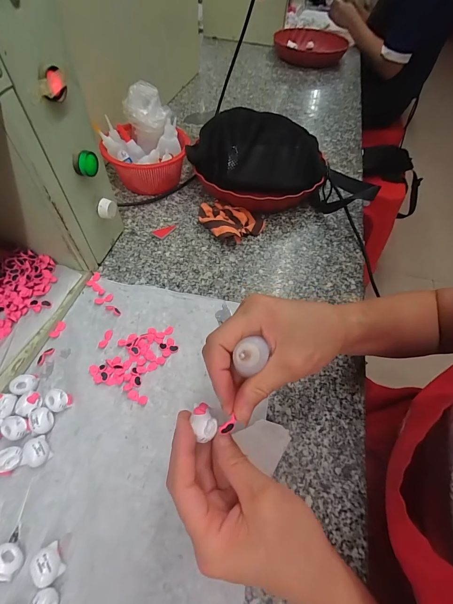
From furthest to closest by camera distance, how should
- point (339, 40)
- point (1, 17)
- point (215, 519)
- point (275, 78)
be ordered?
point (339, 40)
point (275, 78)
point (1, 17)
point (215, 519)

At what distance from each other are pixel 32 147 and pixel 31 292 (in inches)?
6.94

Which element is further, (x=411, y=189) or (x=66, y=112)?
(x=411, y=189)

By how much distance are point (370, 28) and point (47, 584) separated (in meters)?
1.576

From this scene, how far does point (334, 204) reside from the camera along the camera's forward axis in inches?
19.80

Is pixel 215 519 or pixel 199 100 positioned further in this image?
pixel 199 100

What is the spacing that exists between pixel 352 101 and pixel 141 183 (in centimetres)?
67.9

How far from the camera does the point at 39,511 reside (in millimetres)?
274

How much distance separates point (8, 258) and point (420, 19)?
1470mm

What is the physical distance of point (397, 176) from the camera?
1.077m

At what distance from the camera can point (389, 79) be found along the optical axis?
3.434 feet

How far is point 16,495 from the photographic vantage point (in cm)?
28.1

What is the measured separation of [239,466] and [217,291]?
0.261m

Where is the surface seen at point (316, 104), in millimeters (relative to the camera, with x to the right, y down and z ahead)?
(240, -526, 790)

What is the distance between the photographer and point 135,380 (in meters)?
0.343

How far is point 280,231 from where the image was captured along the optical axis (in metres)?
0.507

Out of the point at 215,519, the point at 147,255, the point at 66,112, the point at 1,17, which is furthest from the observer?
the point at 147,255

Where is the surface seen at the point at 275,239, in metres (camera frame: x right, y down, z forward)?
(0.082, -0.105, 0.495)

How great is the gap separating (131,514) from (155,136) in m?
0.547

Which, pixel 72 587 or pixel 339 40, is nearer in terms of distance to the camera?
pixel 72 587

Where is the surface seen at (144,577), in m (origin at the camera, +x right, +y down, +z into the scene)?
(-0.070, 0.234, 0.252)

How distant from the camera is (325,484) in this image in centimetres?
29.8

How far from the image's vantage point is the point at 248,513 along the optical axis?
0.180m
